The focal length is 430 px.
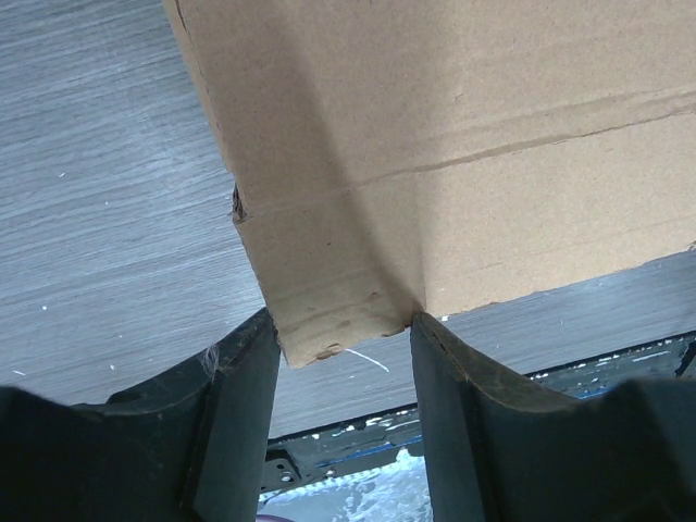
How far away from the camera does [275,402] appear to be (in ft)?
1.165

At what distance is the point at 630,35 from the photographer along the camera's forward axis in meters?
0.113

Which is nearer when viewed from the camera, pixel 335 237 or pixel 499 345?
pixel 335 237

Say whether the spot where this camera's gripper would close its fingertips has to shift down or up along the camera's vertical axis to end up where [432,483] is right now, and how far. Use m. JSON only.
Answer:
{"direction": "down", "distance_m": 0.040}

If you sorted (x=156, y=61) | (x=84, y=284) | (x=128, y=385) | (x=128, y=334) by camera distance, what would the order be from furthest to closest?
(x=128, y=385) > (x=128, y=334) > (x=84, y=284) > (x=156, y=61)

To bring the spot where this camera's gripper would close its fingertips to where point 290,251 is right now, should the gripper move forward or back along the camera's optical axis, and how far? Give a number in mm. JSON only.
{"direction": "back", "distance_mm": 27}

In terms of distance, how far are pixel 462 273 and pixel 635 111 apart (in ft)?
0.225

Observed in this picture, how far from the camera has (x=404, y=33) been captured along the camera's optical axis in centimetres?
10.0

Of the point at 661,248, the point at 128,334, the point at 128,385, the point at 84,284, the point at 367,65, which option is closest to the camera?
the point at 367,65

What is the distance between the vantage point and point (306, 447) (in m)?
0.414

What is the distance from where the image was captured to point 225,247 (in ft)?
0.788

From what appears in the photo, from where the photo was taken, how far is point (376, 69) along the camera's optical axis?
103 millimetres

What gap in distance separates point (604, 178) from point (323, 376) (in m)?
0.261

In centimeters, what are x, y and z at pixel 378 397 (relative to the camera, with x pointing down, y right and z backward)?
(11.9, 2.7, -37.8)

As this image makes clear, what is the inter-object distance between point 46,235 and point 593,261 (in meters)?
0.250

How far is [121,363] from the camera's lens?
0.290m

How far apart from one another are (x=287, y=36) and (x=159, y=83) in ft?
0.353

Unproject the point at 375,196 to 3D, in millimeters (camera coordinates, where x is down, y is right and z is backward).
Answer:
(-19, 8, -120)

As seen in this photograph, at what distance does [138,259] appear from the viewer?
9.27 inches

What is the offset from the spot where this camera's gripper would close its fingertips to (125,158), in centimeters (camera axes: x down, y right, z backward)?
(-6.6, -10.1, -4.7)

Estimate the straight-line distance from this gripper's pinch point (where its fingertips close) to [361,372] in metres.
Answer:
0.210

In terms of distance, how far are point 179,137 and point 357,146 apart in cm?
11.8

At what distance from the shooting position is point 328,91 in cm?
10.4

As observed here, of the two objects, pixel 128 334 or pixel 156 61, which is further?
pixel 128 334

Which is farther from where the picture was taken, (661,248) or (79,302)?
(79,302)

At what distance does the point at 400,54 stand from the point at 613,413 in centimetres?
9.1

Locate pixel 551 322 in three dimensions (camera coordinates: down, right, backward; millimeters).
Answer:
(49, 167, -347)
